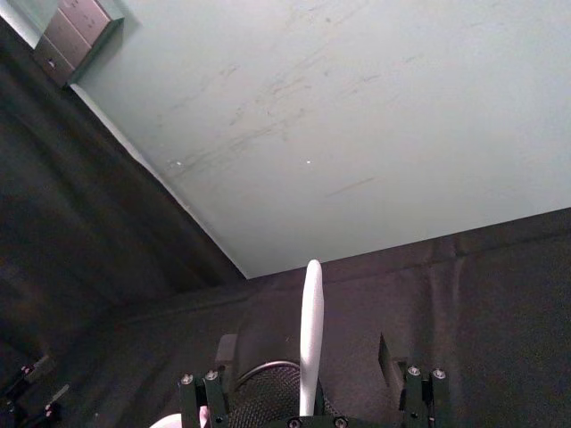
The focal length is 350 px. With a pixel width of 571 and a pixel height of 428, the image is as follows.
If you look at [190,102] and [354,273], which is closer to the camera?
[354,273]

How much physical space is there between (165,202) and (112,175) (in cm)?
14.8

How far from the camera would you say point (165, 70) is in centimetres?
75.6

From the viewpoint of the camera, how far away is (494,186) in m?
0.66

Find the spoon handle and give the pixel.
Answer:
(310, 333)

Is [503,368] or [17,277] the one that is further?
[17,277]

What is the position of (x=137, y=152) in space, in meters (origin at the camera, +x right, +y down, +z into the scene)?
(-0.395, -0.170, 0.942)

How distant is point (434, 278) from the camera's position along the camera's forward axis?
35.3 cm

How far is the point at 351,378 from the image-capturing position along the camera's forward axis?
1.061ft

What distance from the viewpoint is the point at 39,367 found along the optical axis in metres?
0.45

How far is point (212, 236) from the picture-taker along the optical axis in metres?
1.05

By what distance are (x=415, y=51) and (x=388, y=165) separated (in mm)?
219

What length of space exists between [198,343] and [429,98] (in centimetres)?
55.2

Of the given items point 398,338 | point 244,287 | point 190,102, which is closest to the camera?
point 398,338

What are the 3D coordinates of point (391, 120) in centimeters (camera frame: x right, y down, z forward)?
(19.8, -17.6, 65.4)

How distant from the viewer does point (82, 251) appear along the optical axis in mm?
891

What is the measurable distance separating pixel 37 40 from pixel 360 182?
31.84 inches

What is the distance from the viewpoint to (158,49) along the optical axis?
0.73m
